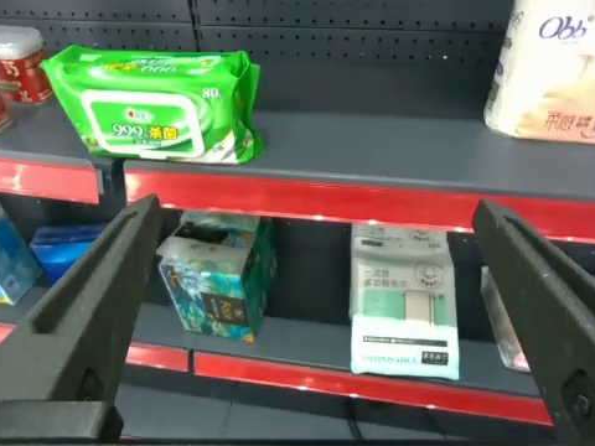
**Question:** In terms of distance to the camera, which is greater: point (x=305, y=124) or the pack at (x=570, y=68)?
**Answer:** point (x=305, y=124)

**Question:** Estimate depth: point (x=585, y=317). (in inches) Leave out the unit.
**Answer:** 3.2

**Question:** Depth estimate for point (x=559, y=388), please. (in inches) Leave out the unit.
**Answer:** 3.3

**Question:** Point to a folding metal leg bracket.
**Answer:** Not in the image.

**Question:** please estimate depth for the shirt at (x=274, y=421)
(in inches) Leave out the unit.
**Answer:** No shirt in this image.

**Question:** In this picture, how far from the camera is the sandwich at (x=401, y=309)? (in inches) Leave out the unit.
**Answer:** Sandwich not found.

